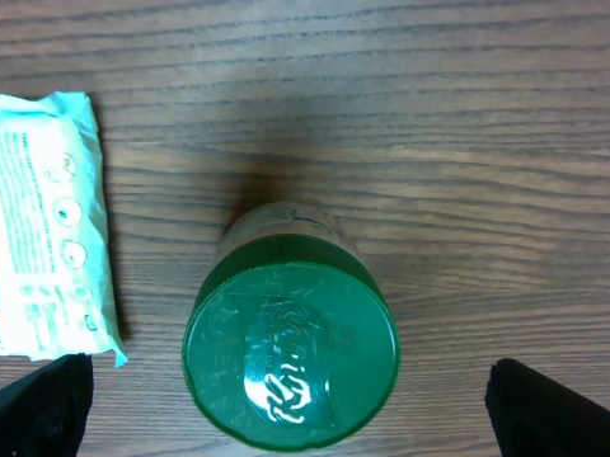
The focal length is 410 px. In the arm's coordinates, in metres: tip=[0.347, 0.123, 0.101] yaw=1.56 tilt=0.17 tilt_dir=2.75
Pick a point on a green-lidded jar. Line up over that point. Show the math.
Green-lidded jar: at (291, 348)
Spot straight below the gripper: (288, 340)
Offset right in the picture: about 0.001 m
Offset up in the picture: about -0.003 m
Picture right, in the arm's axes = (cos(yaw), sin(yaw)) = (cos(1.56), sin(1.56)) = (0.011, 1.000)
Picture up, in the arm's axes = (-sin(yaw), cos(yaw)) = (-1.000, 0.011)
Move = offset right * picture right + offset up * picture up = 0.001 * (0.011, 1.000) + (-0.003) * (-1.000, 0.011) = (0.003, 0.001) m
New position = tip + move = (0.347, 0.123) + (0.003, 0.001) = (0.350, 0.124) m
Length of the move = sqrt(0.003^2 + 0.001^2) = 0.003 m
Lined up to begin with (within 0.02 m)? 0.003 < 0.02, so yes
